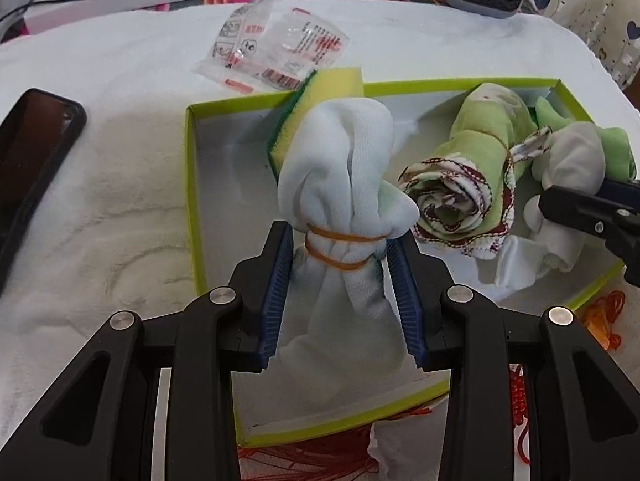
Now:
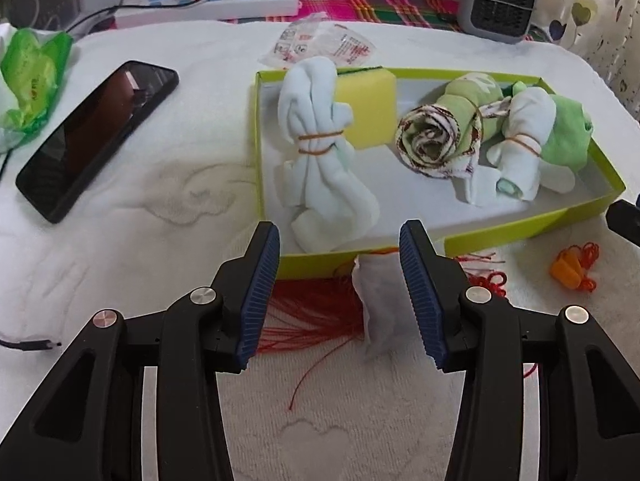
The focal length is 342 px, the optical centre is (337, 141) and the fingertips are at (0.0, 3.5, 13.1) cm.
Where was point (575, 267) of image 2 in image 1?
[600, 326]
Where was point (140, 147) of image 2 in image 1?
[51, 225]
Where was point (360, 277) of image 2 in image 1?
[377, 445]
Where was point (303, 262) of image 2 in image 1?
[306, 430]
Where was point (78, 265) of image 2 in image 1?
[23, 396]
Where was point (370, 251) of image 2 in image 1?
[388, 416]
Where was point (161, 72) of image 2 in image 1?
[65, 105]
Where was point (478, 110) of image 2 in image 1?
[509, 154]
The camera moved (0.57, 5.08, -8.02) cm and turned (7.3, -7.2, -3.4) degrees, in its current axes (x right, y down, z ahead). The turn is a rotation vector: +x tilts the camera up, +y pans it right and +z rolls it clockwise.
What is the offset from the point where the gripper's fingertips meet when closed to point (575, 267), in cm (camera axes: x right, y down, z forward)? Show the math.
In image 1: (600, 326)
Lens distortion: too large to triangulate
Estimated depth ≈ 17.8 cm
Right of the camera ≈ 16.0 cm
Down from the camera ≈ 8.5 cm
From the fingertips = (right, down, depth) − fingertips = (16.0, 8.5, 17.8) − (0.0, 3.5, 13.1) = (16.0, 5.0, 4.7) cm
Between the fingers? no
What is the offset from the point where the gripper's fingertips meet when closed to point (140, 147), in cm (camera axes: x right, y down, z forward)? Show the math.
In image 1: (51, 225)
Lens distortion: too large to triangulate
Estimated depth ≈ 22.3 cm
Right of the camera ≈ -14.6 cm
Down from the camera ≈ 0.4 cm
From the fingertips = (right, down, depth) − fingertips = (-14.6, 0.4, 22.3) − (0.0, 3.5, 13.1) = (-14.6, -3.1, 9.2) cm
Between the fingers? no
